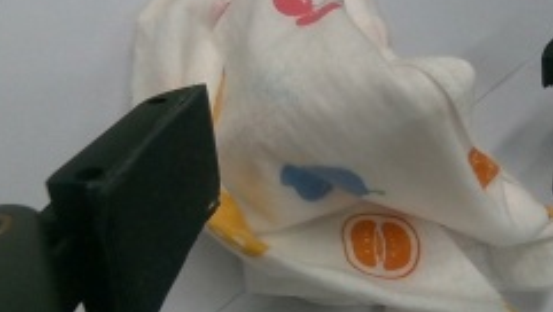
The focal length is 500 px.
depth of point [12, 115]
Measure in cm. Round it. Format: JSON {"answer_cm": 19}
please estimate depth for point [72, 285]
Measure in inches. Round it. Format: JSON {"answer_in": 3}
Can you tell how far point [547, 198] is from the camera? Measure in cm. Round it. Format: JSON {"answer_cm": 21}
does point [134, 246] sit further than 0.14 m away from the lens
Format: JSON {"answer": false}
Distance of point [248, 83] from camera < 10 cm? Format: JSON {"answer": false}
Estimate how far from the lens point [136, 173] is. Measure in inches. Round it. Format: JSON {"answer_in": 3}
